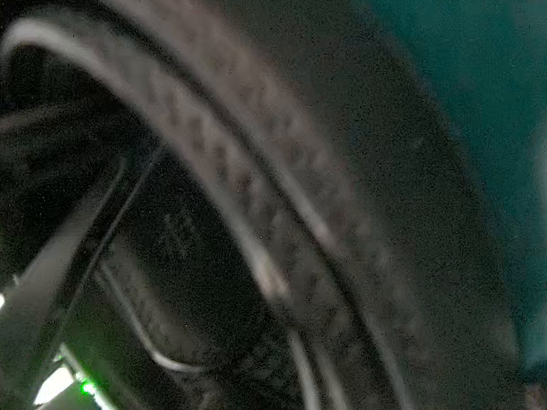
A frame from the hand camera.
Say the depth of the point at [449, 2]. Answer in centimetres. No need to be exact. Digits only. 7
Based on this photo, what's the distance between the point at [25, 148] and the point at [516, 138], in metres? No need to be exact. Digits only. 0.09
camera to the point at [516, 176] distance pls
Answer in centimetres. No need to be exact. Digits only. 7
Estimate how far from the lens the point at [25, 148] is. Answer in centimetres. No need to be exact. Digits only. 10
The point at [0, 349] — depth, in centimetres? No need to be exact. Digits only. 11
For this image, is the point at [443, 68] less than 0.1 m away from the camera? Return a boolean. true
